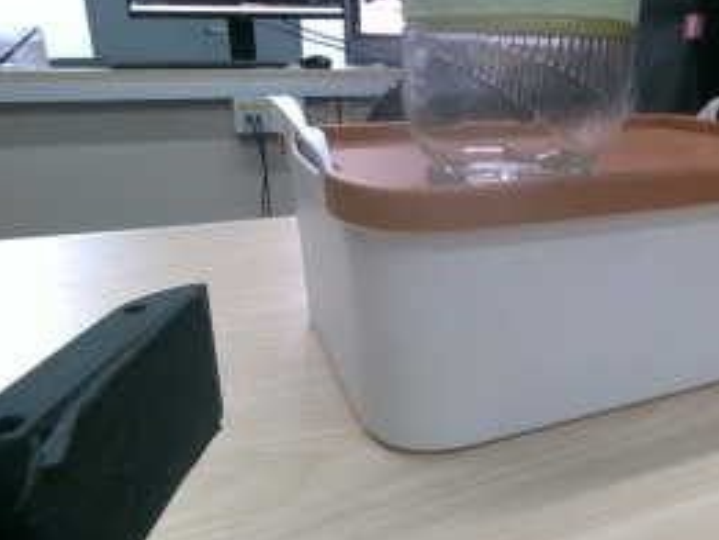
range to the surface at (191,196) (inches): 59.9
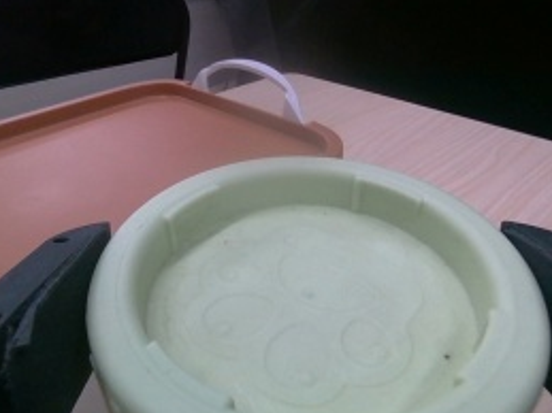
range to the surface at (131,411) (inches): 2.3
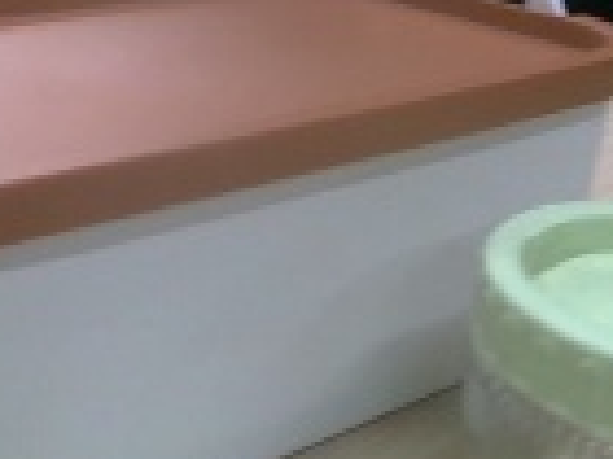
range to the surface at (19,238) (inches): 6.8
